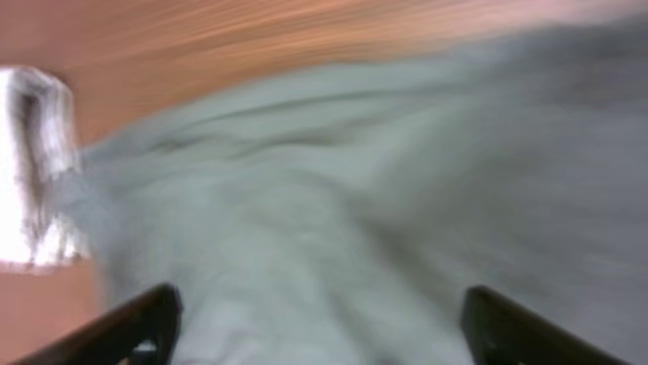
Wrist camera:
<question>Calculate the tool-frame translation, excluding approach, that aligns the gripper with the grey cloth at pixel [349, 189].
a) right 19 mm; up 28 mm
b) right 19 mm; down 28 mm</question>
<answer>b)</answer>
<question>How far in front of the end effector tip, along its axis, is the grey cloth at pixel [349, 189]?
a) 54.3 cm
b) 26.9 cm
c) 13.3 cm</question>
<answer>c)</answer>
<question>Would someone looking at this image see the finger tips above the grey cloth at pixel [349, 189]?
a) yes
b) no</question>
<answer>b)</answer>
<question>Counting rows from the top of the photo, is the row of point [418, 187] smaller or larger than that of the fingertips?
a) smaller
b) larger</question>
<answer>a)</answer>
